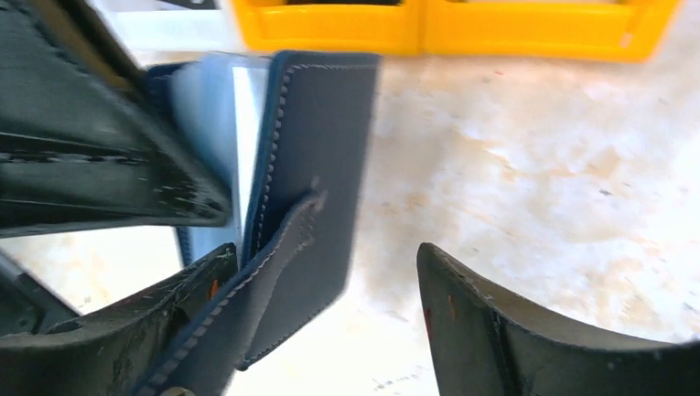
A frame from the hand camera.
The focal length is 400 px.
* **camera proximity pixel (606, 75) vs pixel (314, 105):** Pixel (314, 105).
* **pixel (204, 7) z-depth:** 12.3 inches.
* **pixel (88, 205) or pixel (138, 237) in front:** Pixel (88, 205).
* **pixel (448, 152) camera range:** 10.2 inches.
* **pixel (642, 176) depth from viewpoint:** 9.0 inches.
